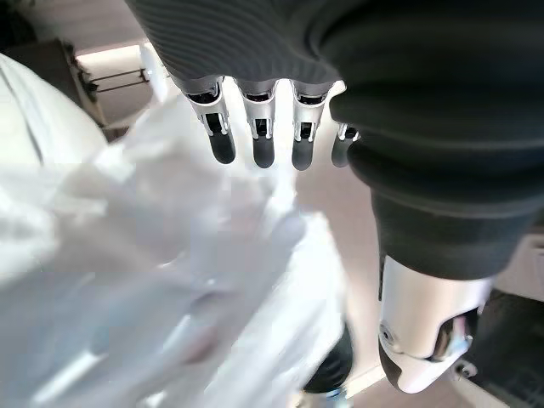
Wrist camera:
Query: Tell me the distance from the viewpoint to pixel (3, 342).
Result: 0.101 meters
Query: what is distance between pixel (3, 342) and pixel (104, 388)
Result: 0.043 meters
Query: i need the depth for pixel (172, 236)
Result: 0.139 meters
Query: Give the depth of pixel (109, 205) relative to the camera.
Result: 0.134 meters
